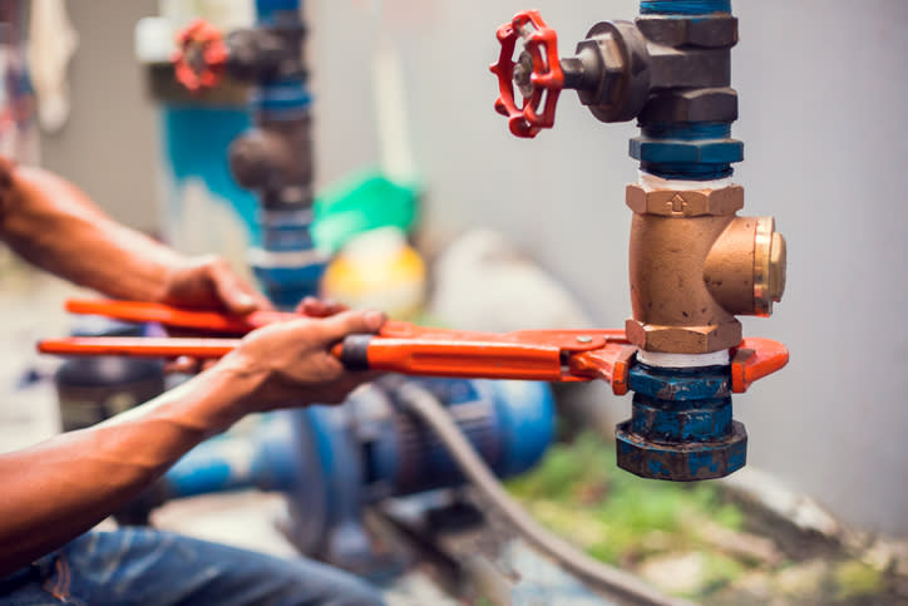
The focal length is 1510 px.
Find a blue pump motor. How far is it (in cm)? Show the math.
Pixel: (370, 454)
Edge pixels: (167, 496), (551, 413)
Size in pixels = √((551 − 167)² + (496 − 413)²) = 393 px
Real size ≈ 41.3 cm
Depth = focal length × real size / size in pixels = 1510 × 41.3 / 393 = 158.7 cm
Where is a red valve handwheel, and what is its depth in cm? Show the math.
Pixel: (538, 78)
Edge pixels: (528, 10), (529, 137)
Size in pixels = √((529 − 528)² + (137 − 10)²) = 127 px
Real size ≈ 7.2 cm
Depth = focal length × real size / size in pixels = 1510 × 7.2 / 127 = 85.6 cm
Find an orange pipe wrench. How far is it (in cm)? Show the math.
Pixel: (414, 345)
Edge pixels: (38, 345), (780, 365)
Size in pixels = √((780 − 38)² + (365 − 345)²) = 742 px
Real size ≈ 47.9 cm
Depth = focal length × real size / size in pixels = 1510 × 47.9 / 742 = 97.5 cm
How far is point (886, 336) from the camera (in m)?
1.404
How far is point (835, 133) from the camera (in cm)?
143.5
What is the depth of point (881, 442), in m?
1.435
